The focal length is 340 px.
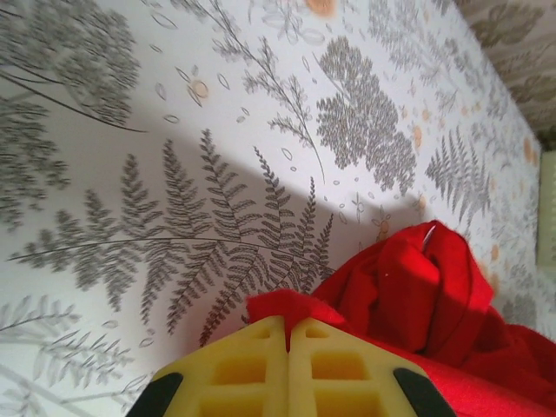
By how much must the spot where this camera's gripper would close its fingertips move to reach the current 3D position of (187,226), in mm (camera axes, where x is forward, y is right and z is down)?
(58, -44, -27)

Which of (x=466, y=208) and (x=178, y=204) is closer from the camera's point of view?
(x=178, y=204)

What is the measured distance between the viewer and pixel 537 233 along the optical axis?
0.520 meters

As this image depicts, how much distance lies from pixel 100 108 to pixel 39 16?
35 mm

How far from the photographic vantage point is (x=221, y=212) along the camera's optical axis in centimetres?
16.3

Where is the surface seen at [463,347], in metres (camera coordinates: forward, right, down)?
(0.216, 0.117, 0.089)

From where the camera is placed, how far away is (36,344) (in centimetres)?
11.4

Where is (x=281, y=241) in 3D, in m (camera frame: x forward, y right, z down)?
(0.187, 0.000, 0.018)

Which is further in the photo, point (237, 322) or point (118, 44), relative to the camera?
point (237, 322)

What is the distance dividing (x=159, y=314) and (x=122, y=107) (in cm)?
8.6

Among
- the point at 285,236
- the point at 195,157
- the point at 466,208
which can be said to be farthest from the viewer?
the point at 466,208

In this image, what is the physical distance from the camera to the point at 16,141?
0.371 feet

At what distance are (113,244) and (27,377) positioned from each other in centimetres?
5.1

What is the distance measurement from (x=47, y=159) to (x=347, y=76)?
7.32 inches

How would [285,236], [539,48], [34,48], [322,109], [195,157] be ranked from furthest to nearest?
[539,48] > [322,109] > [285,236] > [195,157] > [34,48]

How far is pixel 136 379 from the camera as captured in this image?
135 mm

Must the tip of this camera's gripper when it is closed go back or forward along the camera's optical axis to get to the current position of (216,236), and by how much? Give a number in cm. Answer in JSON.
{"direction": "forward", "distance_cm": 6.7}

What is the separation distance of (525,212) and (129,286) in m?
0.544

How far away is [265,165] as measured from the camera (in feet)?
0.595

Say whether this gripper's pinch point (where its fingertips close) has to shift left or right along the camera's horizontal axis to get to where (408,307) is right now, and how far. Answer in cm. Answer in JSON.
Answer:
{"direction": "right", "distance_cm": 7.4}

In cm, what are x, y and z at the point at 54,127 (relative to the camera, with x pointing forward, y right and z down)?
(12.0, -8.1, -2.9)

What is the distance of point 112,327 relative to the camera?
0.130m

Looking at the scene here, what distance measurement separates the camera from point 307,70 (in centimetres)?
20.5

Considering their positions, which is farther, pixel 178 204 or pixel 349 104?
pixel 349 104

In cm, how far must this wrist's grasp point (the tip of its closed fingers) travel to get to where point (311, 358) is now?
2.4

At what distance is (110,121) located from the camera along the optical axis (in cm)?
13.2

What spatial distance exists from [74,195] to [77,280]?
31 mm
